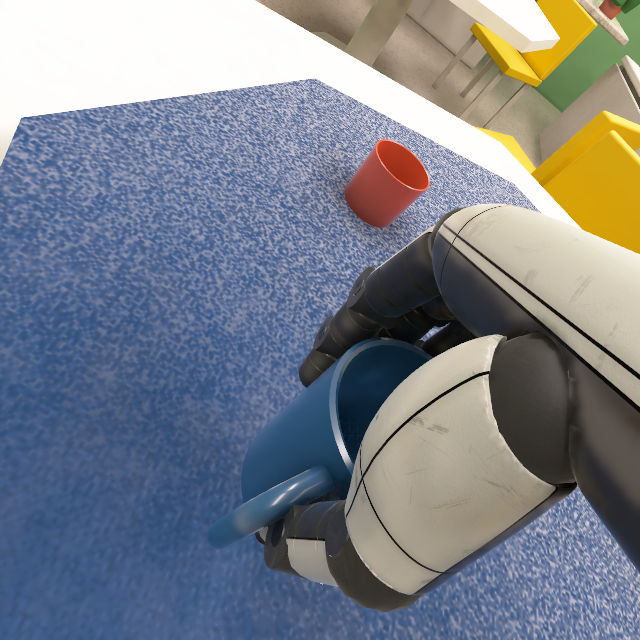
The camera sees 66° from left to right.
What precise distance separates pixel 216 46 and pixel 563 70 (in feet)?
16.207

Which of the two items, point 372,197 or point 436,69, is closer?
point 372,197

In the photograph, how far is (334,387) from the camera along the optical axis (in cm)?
19.8

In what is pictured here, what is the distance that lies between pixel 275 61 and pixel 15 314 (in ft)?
1.895

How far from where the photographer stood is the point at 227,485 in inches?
12.70

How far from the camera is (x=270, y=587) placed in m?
0.304

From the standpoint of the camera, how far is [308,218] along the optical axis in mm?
516

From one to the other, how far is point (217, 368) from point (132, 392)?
0.065 meters

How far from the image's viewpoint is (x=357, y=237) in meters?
0.545

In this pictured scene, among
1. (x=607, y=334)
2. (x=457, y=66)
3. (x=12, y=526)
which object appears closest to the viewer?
(x=607, y=334)

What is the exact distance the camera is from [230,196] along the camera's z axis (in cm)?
47.0

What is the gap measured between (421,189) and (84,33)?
405mm

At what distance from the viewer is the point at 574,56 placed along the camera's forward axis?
4.423m

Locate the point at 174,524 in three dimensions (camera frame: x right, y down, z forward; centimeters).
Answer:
(-8.7, 12.3, 29.3)

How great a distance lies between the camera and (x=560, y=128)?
3.584 metres

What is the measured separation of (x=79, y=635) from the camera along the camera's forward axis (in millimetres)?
244

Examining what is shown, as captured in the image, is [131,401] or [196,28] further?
[196,28]

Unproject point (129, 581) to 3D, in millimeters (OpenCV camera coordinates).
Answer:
(-104, 143, 267)

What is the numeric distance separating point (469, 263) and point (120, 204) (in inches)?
13.38

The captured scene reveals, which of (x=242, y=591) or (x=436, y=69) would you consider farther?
(x=436, y=69)

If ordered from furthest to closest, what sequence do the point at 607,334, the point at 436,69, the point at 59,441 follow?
1. the point at 436,69
2. the point at 59,441
3. the point at 607,334

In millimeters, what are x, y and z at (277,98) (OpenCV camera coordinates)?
(-53, -276, 608)

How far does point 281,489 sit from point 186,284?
0.248 m
